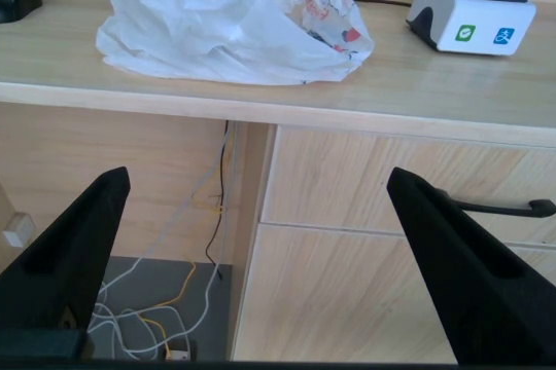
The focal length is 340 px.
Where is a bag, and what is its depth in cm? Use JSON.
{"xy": [235, 41], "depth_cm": 25.5}
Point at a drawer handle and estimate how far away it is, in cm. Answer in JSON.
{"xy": [542, 210], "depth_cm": 35.1}
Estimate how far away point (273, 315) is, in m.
0.542
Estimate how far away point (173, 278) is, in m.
1.226
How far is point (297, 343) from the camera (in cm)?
60.9
